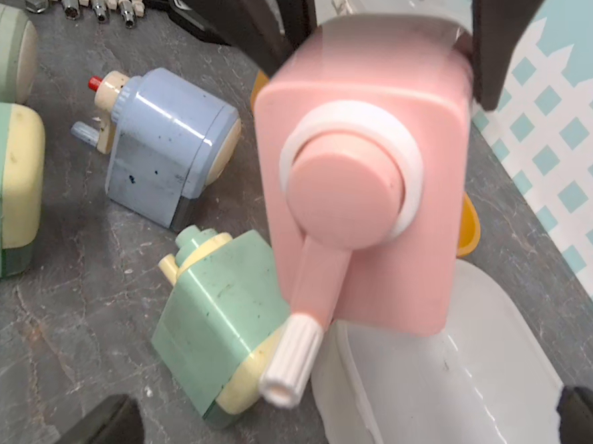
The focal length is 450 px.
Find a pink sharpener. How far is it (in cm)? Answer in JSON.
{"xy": [361, 112], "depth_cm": 10.1}
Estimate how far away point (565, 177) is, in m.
0.601
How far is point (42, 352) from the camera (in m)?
0.232
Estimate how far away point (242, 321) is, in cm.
21.0
